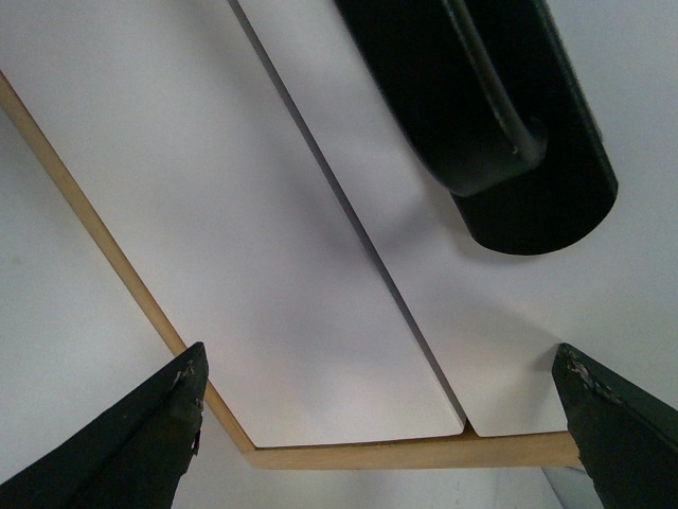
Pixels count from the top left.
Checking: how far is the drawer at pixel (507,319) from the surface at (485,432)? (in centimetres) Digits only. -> 3.8
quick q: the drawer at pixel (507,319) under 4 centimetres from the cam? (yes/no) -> No
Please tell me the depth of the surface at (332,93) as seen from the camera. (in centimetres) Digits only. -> 9.2
